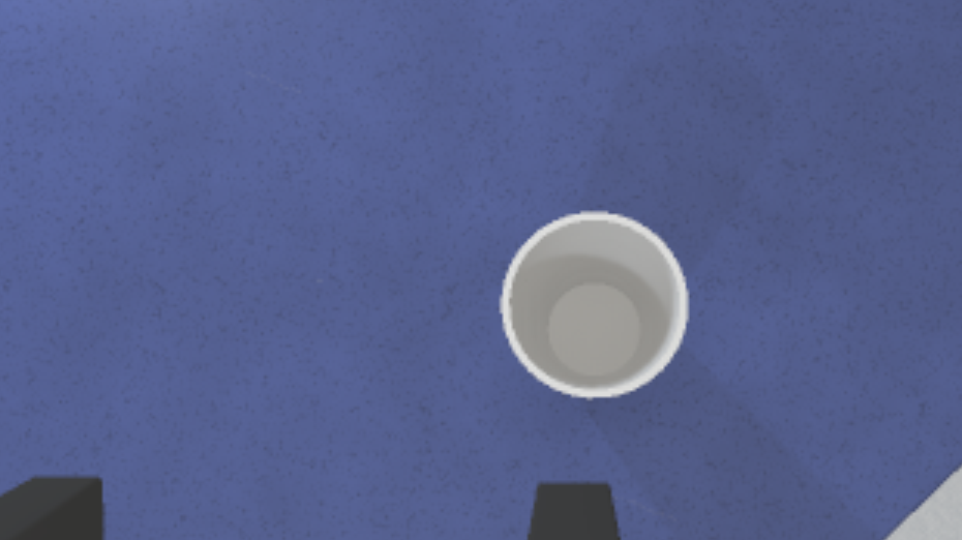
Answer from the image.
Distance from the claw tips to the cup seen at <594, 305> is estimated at 14.6 inches.
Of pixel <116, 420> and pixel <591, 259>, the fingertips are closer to pixel <591, 259>.
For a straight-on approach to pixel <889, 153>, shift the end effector 6.9 inches right and 1.6 inches up.
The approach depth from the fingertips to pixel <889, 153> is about 15.6 inches.
